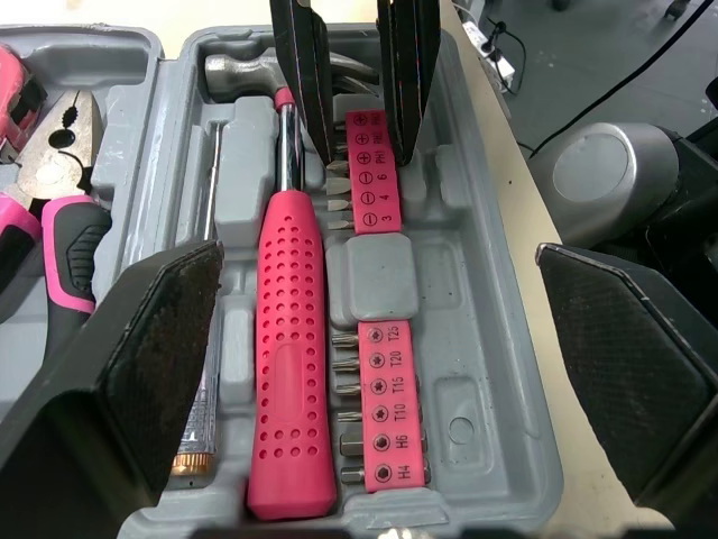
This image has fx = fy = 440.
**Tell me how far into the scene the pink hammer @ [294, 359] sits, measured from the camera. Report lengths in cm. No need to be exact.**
13

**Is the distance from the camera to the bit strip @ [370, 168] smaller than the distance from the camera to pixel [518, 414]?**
no

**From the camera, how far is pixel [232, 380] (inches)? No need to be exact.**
5

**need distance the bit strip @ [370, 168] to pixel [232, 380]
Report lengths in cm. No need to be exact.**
9

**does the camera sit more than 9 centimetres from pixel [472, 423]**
yes

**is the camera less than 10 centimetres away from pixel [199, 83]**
no

